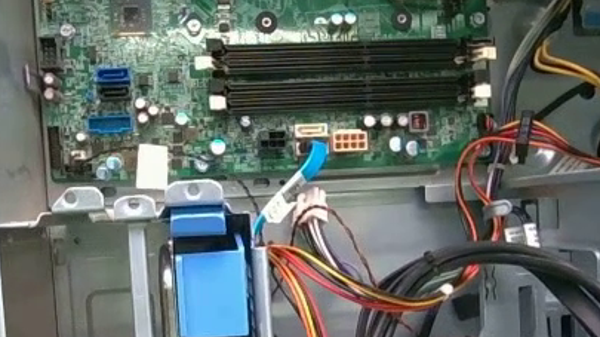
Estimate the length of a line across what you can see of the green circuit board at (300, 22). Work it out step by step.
Real size ≈ 24.9 cm
Endpoints: (37, 31), (487, 17)
Size in pixels = √((487 − 37)² + (31 − 17)²) = 450 px
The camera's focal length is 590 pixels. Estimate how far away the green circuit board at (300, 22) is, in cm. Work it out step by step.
Distance = focal length × real size / size in pixels = 590 × 24.9 / 450 = 32.6 cm
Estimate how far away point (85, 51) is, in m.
0.313
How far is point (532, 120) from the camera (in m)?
0.301
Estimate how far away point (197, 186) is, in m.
0.178
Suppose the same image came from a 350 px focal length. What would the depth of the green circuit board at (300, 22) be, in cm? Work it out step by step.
Distance = focal length × real size / size in pixels = 350 × 24.9 / 450 = 19.4 cm
